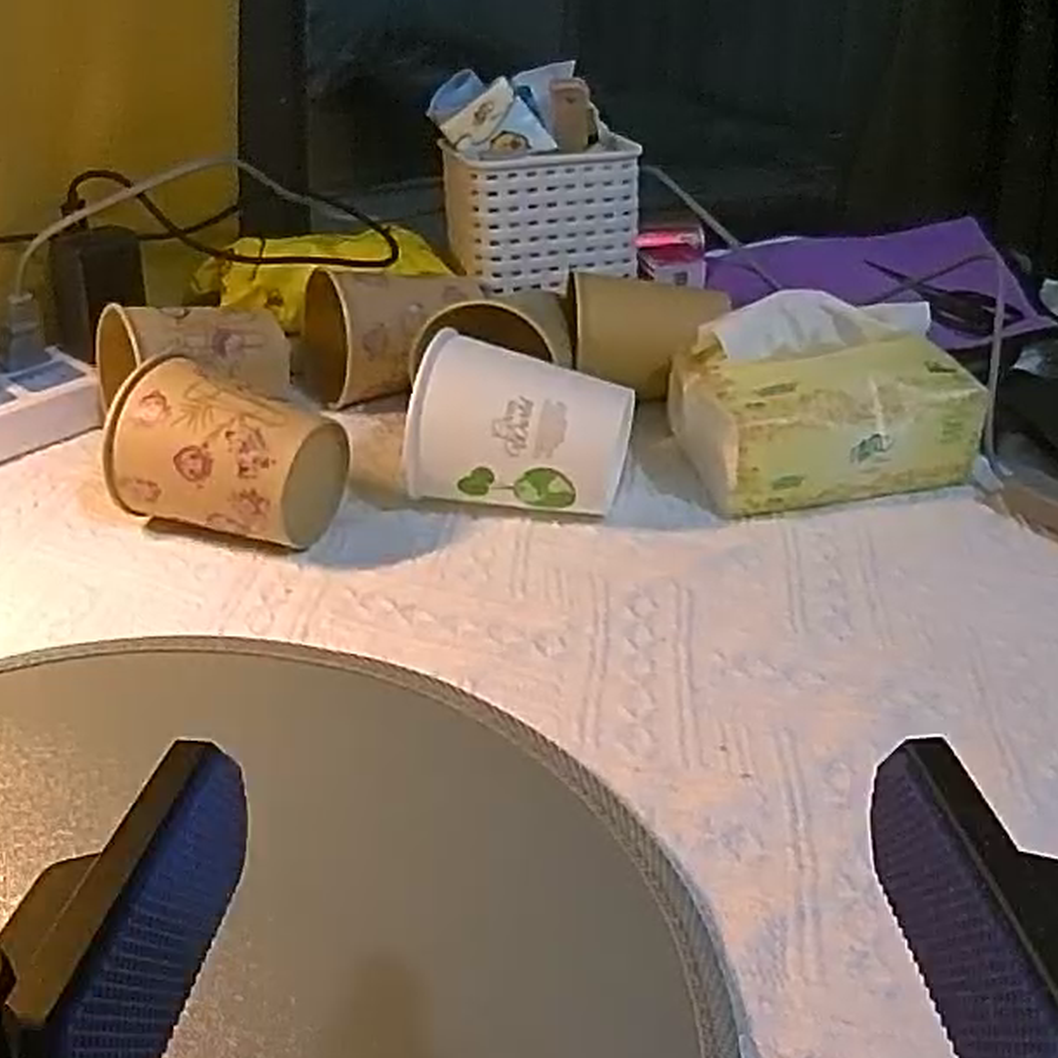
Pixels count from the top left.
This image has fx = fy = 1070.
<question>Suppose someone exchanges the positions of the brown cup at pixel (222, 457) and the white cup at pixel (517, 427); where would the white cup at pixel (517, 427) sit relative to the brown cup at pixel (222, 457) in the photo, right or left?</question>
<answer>left</answer>
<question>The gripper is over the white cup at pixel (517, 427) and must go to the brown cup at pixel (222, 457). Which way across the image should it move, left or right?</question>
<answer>left</answer>
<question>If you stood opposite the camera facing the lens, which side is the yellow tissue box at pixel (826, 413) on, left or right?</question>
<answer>left</answer>
